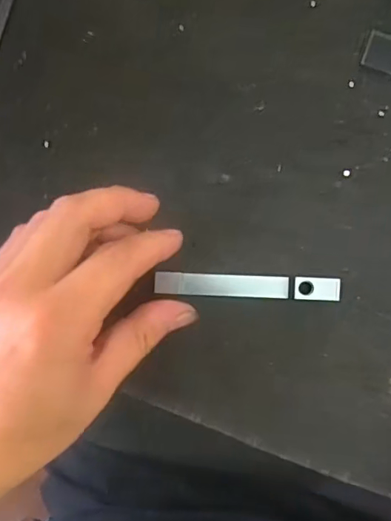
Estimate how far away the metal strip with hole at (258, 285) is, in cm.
27.0
